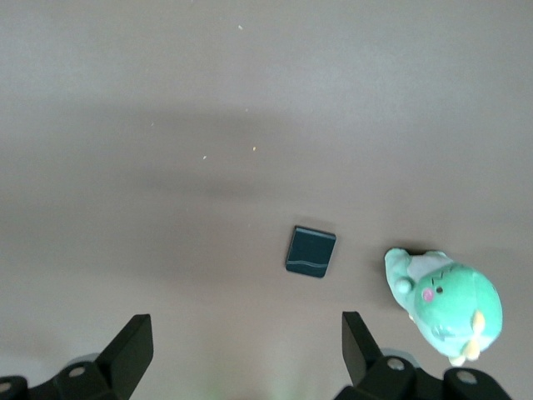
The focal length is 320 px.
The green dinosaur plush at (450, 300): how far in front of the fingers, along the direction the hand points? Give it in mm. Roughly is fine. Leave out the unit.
224
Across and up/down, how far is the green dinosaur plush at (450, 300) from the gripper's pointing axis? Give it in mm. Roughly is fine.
241 to the right / 91 down
